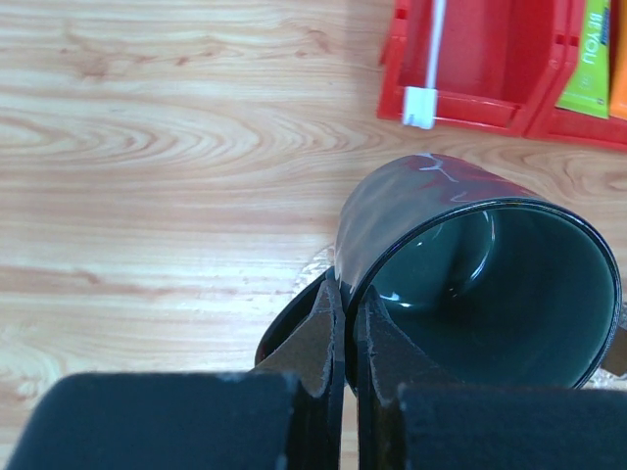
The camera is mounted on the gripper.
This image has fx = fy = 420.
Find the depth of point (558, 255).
Close to 0.147 meters.

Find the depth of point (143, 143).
Close to 0.357 meters.

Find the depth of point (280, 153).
Close to 0.356 meters.

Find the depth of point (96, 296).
Close to 0.358 meters.

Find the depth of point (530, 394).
Close to 0.032 meters.

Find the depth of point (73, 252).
Close to 0.358 meters.

